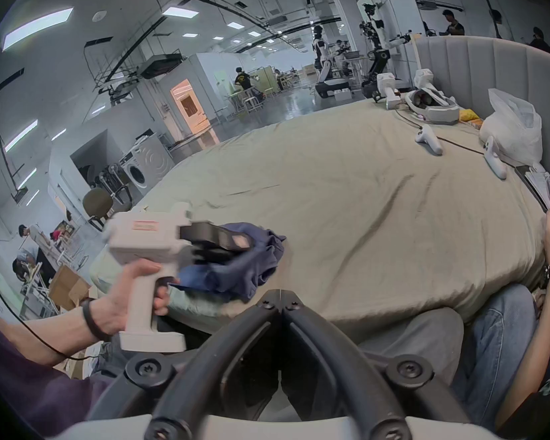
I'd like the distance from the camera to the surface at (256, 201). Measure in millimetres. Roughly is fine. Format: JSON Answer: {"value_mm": 512}
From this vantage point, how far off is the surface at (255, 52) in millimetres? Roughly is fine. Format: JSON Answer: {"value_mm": 5414}
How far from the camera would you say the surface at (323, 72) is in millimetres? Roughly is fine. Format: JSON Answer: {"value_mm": 3035}
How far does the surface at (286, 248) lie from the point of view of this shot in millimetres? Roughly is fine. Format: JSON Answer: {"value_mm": 361}
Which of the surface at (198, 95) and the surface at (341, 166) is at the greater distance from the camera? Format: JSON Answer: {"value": "surface at (198, 95)"}
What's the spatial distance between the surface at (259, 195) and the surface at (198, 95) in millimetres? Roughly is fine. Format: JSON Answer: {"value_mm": 7649}
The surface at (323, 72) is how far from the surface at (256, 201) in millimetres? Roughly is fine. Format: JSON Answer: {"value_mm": 4043}
